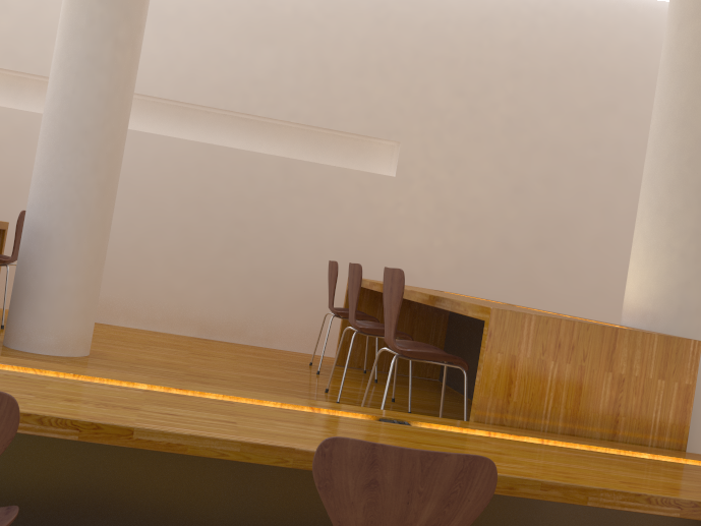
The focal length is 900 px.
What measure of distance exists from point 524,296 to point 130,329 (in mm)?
2895

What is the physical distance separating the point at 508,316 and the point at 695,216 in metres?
1.08

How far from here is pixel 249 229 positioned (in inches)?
256

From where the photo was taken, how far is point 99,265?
15.2 ft

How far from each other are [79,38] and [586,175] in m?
3.99

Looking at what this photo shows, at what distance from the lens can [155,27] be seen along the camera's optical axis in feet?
20.9

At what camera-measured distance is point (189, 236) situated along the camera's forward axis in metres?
6.43

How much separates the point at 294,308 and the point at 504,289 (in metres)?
1.58

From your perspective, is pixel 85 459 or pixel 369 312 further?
pixel 369 312

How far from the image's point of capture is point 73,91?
4461 mm

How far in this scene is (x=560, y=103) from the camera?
22.4ft

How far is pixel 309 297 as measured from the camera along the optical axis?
259 inches

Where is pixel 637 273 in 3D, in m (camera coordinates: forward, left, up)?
(3.71, -1.18, -0.04)

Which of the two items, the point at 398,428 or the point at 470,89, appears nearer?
the point at 398,428

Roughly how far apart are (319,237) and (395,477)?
4771 mm

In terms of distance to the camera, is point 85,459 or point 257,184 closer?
point 85,459

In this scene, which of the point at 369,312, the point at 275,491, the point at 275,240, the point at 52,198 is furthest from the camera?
the point at 275,240

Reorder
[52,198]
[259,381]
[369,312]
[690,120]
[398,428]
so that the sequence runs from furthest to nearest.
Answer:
1. [369,312]
2. [259,381]
3. [52,198]
4. [690,120]
5. [398,428]

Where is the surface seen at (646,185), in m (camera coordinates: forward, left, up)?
(3.74, -1.23, 0.32)

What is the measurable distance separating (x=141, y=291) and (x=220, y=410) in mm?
4120

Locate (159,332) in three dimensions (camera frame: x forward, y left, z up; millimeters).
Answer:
(6395, 1354, -489)

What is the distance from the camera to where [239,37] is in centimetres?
645

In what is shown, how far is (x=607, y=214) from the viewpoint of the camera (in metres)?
6.90
